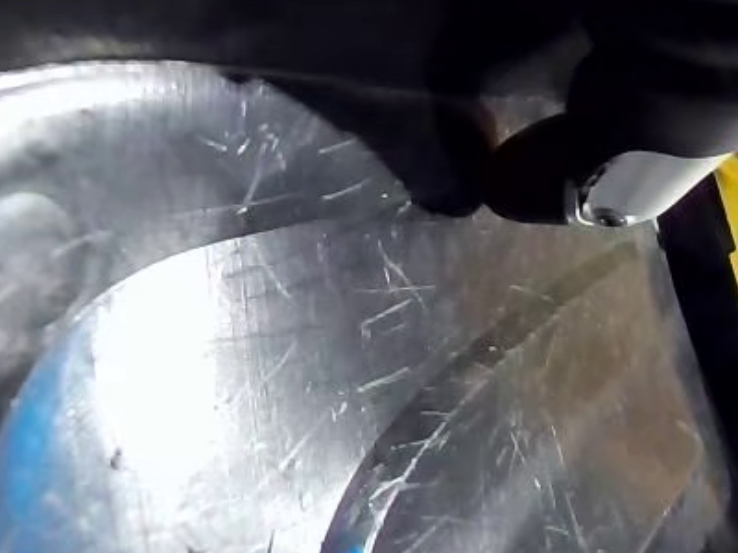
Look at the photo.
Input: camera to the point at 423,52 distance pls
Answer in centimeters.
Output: The camera is 8.9 cm from the point at 423,52.
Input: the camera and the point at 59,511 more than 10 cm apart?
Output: no
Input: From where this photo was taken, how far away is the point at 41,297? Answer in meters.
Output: I'd estimate 0.074 m.
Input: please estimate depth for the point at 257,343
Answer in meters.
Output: It's roughly 0.085 m from the lens.
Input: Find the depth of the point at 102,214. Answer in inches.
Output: 3.0 in.
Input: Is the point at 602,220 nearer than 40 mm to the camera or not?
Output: no
